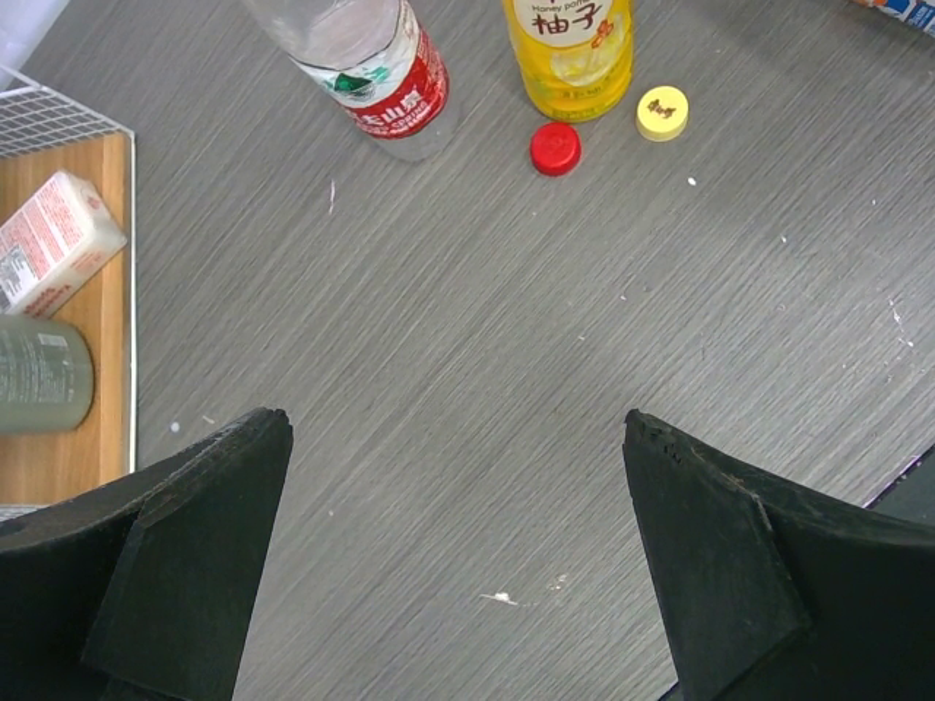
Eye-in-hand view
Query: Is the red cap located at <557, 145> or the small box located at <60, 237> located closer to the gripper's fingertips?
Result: the red cap
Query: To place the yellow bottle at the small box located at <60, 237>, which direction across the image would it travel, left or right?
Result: left
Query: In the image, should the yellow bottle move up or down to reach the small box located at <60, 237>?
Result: down
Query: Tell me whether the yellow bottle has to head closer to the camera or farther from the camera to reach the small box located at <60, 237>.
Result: farther
